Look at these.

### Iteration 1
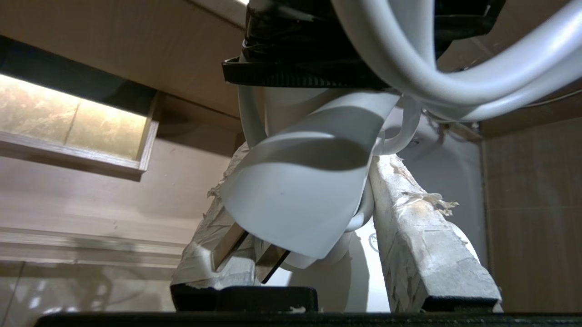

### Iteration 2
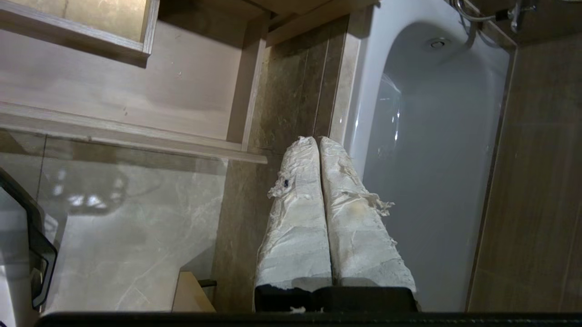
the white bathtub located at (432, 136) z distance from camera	117cm.
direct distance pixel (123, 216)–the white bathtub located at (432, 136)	118cm.
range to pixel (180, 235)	109cm.
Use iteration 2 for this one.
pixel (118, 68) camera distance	70cm.
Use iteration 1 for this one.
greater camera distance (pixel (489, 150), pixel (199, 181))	Pixel (489, 150).
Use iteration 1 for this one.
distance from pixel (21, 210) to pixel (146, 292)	47cm.
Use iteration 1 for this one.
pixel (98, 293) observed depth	88cm.
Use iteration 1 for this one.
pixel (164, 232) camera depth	78cm.
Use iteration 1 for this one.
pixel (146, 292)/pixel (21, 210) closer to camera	Pixel (21, 210).
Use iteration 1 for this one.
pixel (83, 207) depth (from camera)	69cm.
